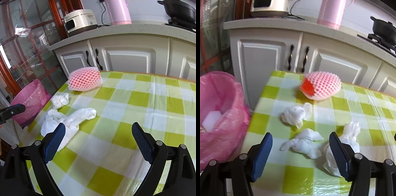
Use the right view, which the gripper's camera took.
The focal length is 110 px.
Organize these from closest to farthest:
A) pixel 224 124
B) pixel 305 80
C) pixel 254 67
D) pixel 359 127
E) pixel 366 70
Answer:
1. pixel 224 124
2. pixel 359 127
3. pixel 305 80
4. pixel 366 70
5. pixel 254 67

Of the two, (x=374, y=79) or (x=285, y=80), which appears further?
(x=374, y=79)

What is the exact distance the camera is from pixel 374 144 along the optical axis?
9.35 inches

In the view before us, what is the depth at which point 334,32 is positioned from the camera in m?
0.356

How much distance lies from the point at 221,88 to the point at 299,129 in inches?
9.94

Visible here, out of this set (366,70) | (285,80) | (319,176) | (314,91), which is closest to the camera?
(319,176)

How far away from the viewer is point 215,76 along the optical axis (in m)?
0.251

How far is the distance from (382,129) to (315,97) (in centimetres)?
24.9

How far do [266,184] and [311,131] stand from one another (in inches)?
5.25

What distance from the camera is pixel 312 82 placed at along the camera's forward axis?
0.909 feet

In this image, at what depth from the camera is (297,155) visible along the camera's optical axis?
0.672 ft

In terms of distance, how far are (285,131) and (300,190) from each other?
0.433ft

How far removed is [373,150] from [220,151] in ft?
1.159

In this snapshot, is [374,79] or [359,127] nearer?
[359,127]

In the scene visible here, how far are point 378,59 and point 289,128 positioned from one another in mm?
479

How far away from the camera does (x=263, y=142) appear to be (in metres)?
0.097

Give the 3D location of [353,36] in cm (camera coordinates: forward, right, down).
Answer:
(34.7, 20.7, -24.1)

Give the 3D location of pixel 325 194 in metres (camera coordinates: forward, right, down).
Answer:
(0.147, 0.050, 0.179)

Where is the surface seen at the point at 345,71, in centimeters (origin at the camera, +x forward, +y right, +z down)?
(47.8, 21.5, -12.8)

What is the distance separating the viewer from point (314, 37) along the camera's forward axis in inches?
16.05

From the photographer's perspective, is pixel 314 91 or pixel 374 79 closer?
pixel 314 91

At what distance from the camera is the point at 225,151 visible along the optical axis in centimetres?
16.2

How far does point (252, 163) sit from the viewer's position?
67 mm
